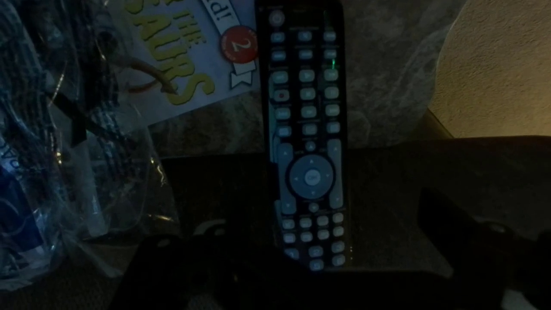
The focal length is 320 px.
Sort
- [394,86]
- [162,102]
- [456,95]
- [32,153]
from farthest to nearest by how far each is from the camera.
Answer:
[456,95]
[394,86]
[162,102]
[32,153]

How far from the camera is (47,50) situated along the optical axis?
0.142 meters

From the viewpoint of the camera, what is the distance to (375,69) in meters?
0.234

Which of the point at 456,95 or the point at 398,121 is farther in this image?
the point at 456,95

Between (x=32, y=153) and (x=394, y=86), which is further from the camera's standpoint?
(x=394, y=86)

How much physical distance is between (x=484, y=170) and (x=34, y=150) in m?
0.341

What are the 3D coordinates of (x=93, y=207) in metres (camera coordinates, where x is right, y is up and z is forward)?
(-0.105, -0.029, 0.180)

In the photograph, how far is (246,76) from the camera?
0.217 m

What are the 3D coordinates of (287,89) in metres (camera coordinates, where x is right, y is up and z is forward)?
(0.005, 0.036, 0.170)

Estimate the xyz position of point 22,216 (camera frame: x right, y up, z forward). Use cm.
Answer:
(-13.9, -3.2, 17.1)

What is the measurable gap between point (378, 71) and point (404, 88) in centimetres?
3.1

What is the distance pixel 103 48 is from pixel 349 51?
0.152m

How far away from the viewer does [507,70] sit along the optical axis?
97.4 centimetres

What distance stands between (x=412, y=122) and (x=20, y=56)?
26.8 cm

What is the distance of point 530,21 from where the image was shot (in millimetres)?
872

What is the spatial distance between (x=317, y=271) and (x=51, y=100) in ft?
0.541

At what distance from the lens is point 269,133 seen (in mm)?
174

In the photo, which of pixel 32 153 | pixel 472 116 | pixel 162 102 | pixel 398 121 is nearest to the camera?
pixel 32 153

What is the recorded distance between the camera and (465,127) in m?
1.117

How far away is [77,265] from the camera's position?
0.194m

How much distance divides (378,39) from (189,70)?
13.0 centimetres

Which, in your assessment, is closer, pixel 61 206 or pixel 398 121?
pixel 61 206

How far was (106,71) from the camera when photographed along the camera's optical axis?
0.162m
